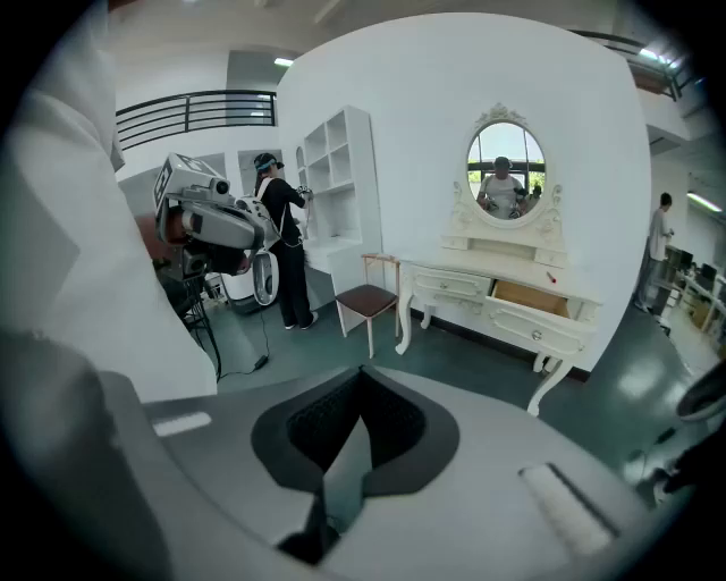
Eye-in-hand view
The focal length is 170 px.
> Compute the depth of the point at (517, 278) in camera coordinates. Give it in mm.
534
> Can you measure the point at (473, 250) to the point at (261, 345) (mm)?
1899
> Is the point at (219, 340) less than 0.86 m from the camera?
No
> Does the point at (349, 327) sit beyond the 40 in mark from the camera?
Yes
